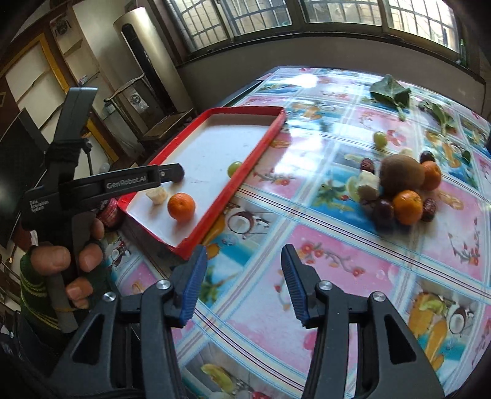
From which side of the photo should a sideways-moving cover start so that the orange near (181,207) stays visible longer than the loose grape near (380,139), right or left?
right
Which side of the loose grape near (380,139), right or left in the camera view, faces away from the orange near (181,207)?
right
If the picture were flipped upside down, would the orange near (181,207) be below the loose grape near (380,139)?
no
